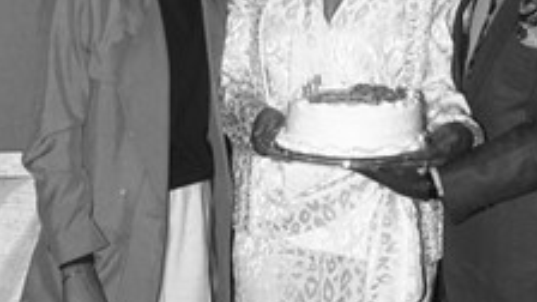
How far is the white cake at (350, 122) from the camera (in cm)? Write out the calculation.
Edges: (283, 122), (425, 122)
Real span ~ 29.4 cm
Apparent span = 425 - 283 = 142 px
Focal length ~ 1350 px
Distance = focal length * real span / apparent span = 1350 * 29.4 / 142 = 279.5 cm
